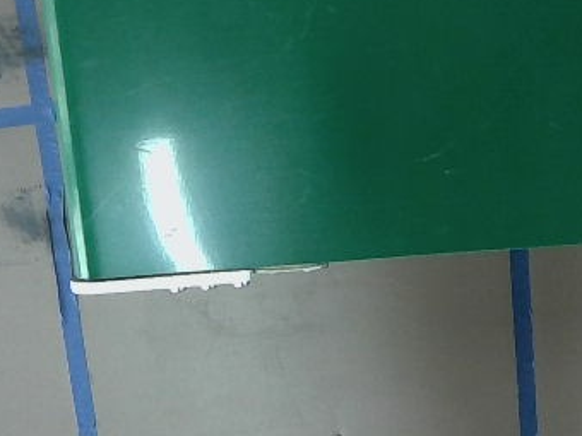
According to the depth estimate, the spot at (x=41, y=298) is 43.6 cm from the camera.
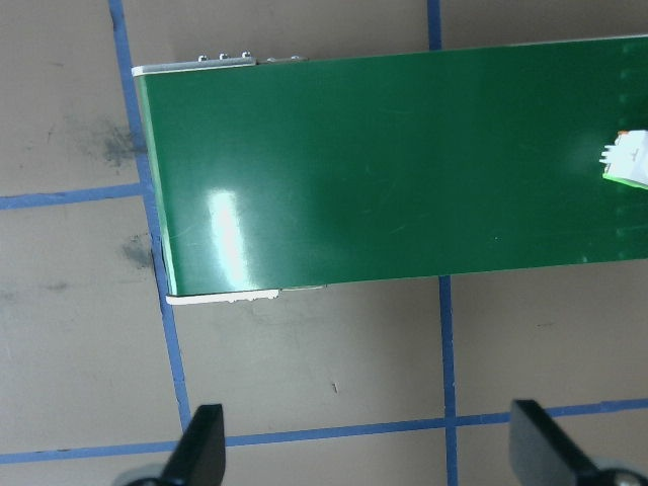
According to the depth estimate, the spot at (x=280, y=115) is 31.3 cm from the camera.
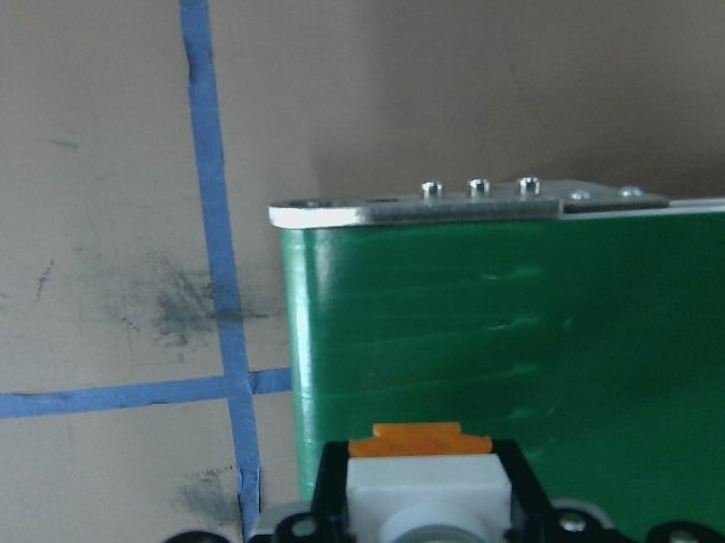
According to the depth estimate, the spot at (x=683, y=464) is 18.4 cm from the camera.
